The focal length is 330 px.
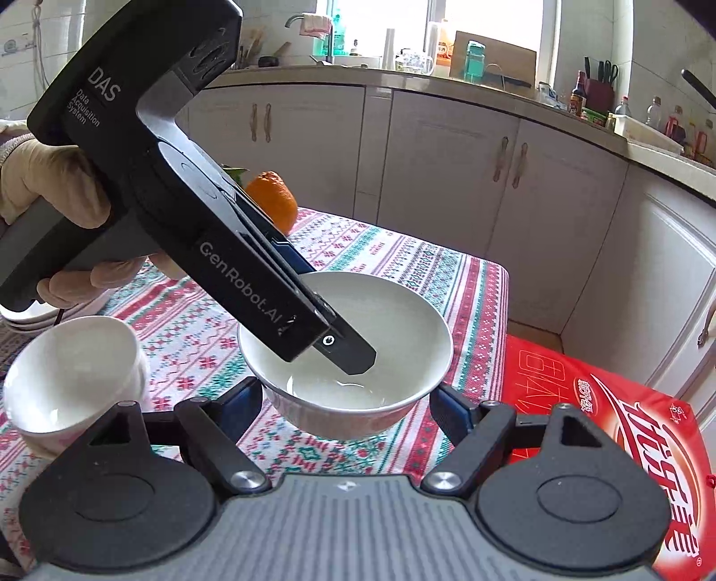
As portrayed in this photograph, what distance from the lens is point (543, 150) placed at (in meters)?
0.761

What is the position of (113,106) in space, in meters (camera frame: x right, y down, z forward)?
(-0.073, -0.063, 0.071)

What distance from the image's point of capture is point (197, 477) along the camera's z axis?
0.053 meters

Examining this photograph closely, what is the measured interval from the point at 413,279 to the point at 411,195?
2.264 feet

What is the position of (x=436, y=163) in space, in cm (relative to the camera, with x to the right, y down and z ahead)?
(27.2, -43.3, 91.8)

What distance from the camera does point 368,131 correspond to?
93.1 cm

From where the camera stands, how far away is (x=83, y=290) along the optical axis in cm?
11.7

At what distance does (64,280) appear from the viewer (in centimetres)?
11.0

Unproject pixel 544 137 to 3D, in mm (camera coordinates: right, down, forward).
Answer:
(566, -483, 739)

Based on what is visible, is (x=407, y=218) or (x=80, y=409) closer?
(x=80, y=409)

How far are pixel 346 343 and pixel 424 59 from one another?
3.679 feet

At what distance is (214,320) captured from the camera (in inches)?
12.12

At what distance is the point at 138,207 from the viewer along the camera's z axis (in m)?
0.078

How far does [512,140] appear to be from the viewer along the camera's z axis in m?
0.785

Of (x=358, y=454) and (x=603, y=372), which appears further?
(x=603, y=372)

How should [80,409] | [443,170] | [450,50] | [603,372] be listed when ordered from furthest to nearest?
[450,50] → [443,170] → [603,372] → [80,409]

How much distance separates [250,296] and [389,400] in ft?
0.349

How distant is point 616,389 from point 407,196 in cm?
86.5

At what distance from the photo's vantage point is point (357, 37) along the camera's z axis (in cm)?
117.8

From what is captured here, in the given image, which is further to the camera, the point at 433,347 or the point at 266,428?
the point at 266,428

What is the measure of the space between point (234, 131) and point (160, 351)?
3.591 feet

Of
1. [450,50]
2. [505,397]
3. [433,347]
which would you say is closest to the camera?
[433,347]

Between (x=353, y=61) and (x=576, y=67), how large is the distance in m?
0.987
